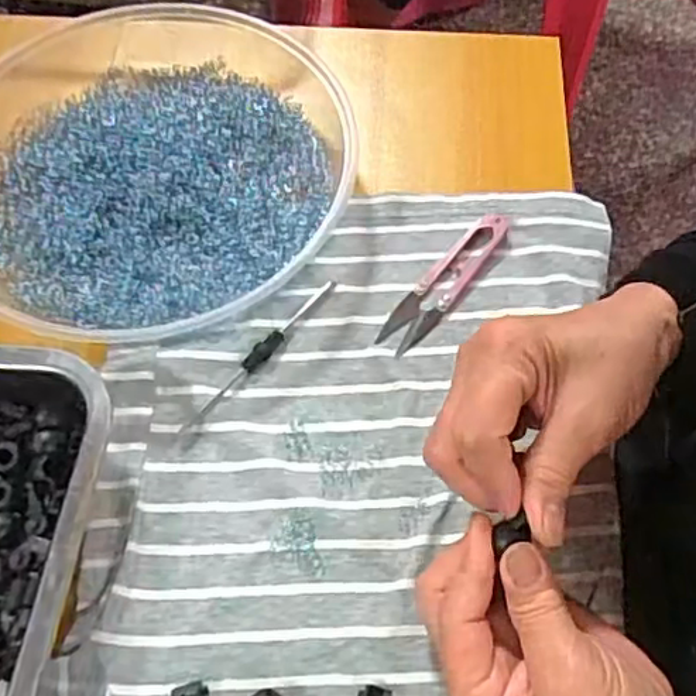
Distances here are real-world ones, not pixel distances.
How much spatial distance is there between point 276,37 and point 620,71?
0.92 metres

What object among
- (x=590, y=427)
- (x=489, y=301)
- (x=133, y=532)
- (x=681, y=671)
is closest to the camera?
(x=590, y=427)

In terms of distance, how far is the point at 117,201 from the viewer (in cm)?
45.1

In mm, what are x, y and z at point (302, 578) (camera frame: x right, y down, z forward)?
(-20, 108, 382)

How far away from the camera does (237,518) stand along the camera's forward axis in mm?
395

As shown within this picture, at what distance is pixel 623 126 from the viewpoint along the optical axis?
117.0cm

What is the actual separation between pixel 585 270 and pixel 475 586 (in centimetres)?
20.6

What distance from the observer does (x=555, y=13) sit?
101.4 centimetres

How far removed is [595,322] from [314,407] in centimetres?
15.6

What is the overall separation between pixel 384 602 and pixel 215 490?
0.10 m

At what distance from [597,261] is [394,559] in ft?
0.67

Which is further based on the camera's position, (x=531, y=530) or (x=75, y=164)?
(x=75, y=164)

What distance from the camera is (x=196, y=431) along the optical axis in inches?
16.28

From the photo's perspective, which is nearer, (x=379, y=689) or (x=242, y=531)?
(x=379, y=689)

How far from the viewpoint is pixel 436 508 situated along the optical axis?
387 millimetres

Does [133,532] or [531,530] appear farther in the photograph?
[133,532]

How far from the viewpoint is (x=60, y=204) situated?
1.503ft

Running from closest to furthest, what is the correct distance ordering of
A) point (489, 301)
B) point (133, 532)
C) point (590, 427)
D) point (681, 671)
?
point (590, 427), point (681, 671), point (133, 532), point (489, 301)

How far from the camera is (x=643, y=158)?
3.738ft

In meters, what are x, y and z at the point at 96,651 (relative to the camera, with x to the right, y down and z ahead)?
(-0.108, 0.132, 0.368)

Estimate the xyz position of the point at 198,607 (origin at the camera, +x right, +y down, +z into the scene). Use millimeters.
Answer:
(-67, 118, 378)

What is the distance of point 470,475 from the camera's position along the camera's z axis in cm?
32.4

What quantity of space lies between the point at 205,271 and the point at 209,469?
0.354 ft
